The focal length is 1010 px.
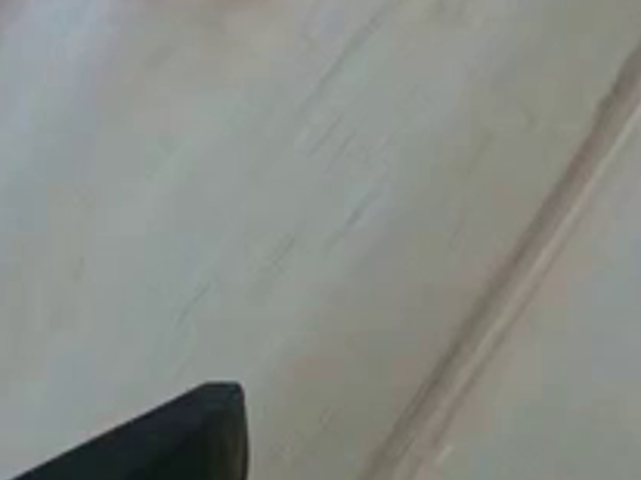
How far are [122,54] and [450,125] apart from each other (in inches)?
3.18

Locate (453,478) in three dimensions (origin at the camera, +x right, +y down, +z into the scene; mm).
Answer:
(27, 48, 201)

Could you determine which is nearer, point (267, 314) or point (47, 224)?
point (267, 314)

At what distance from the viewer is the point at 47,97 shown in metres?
0.249

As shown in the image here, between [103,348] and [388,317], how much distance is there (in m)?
0.064

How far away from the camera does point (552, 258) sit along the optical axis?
203mm

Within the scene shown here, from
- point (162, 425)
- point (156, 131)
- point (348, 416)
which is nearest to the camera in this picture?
point (162, 425)

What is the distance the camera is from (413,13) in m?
0.225

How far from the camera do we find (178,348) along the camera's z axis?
0.226m

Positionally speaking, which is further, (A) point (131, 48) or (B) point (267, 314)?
(A) point (131, 48)

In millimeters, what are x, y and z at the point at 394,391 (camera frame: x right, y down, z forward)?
(16, 31, 208)

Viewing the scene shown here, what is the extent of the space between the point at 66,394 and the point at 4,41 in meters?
0.087

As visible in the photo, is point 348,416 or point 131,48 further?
point 131,48

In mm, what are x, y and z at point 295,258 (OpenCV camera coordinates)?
(-4, 4, 221)

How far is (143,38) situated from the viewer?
24.4 cm

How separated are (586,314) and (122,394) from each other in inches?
4.00

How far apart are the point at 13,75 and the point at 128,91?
3.0 centimetres

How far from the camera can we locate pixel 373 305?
0.701 feet

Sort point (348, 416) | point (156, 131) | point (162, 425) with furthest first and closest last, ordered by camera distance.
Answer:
1. point (156, 131)
2. point (348, 416)
3. point (162, 425)

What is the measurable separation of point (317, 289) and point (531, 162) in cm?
5.3

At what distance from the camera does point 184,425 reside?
0.098 meters

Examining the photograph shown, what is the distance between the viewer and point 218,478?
10.2 cm

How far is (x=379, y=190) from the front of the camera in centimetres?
21.8
